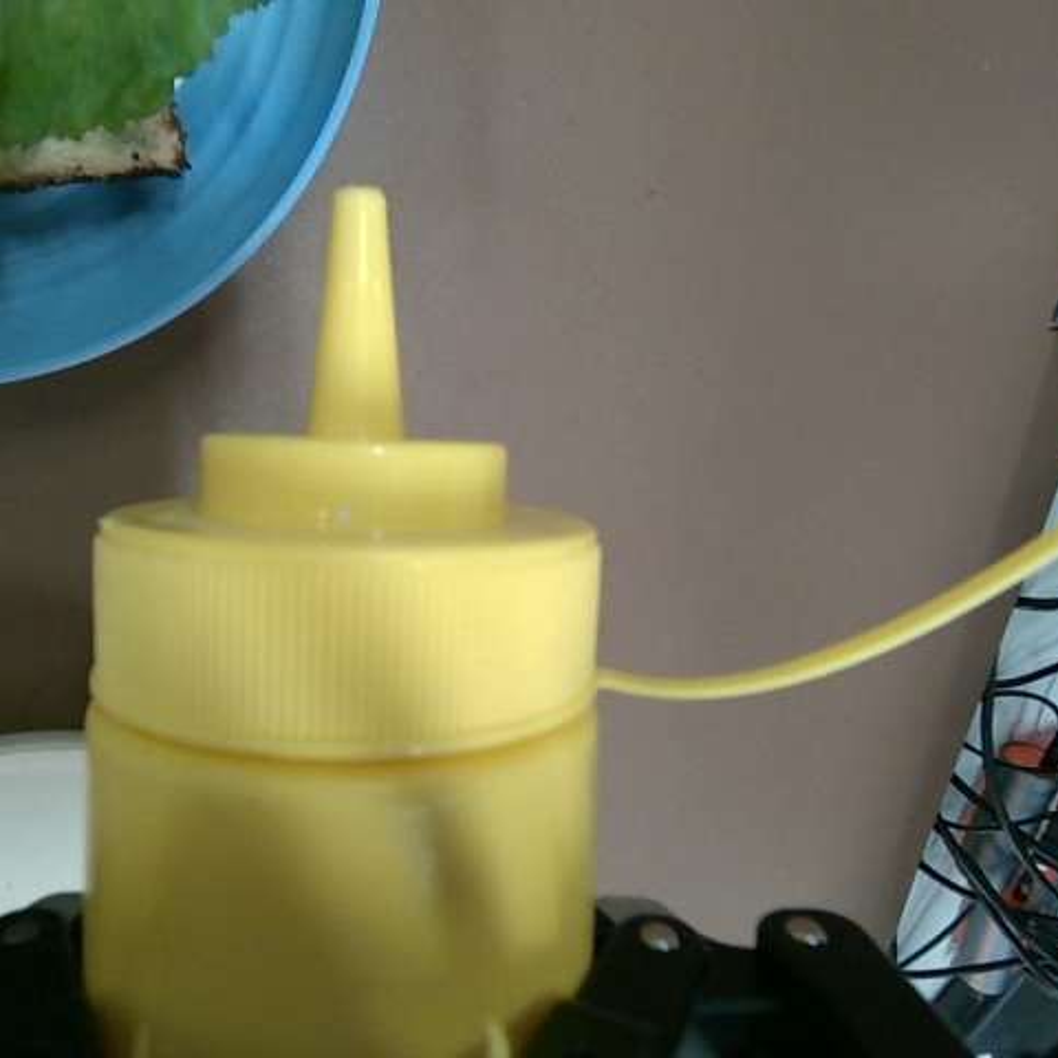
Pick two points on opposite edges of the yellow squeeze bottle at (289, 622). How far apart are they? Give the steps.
Actual span: about 5.7 cm
Opposite edges: (95, 619), (595, 629)
Span in the image = sqrt((595 - 95)^2 + (629 - 619)^2) = 500 px
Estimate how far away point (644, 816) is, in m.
0.39
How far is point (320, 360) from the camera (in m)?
0.10
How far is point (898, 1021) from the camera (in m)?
0.09
